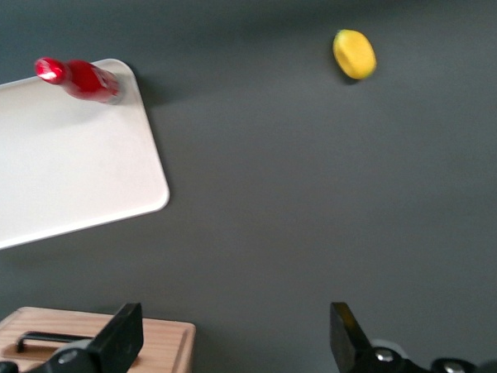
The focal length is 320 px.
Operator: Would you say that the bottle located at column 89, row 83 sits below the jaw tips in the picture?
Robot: No
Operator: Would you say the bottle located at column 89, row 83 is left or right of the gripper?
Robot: Left
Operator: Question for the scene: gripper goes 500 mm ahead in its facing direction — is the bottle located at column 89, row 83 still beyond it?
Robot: No
